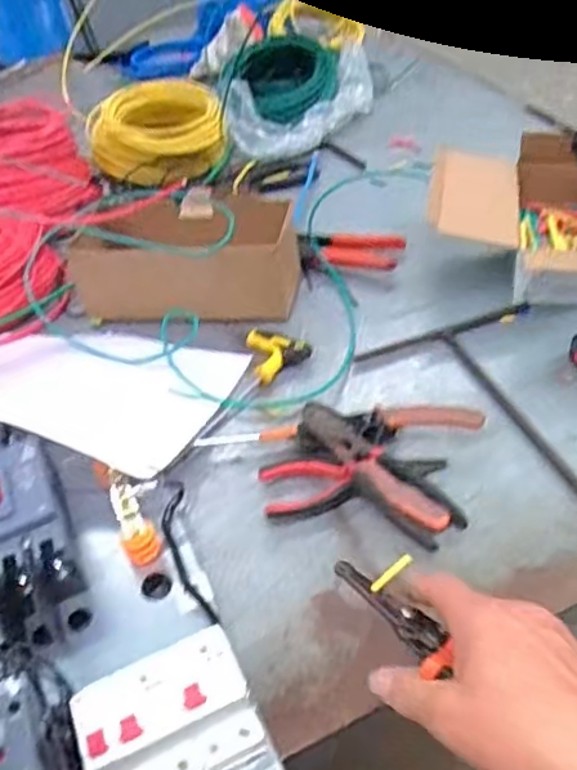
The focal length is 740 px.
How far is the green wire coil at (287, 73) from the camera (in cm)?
114.3
